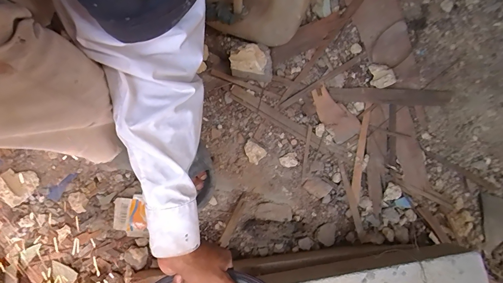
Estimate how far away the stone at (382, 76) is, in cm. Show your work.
Edge pixels: (370, 81), (396, 81)
Actual span: about 5.8 cm
Span in pixels = 396 - 370 = 26 px
Focal length: about 290 px
Depth = focal length * actual span / span in pixels = 290 * 5.8 / 26 = 64.7 cm
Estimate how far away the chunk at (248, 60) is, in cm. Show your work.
Edge pixels: (230, 62), (272, 62)
Actual span: about 8.9 cm
Span in pixels = 272 - 230 = 42 px
Depth = focal length * actual span / span in pixels = 290 * 8.9 / 42 = 61.5 cm
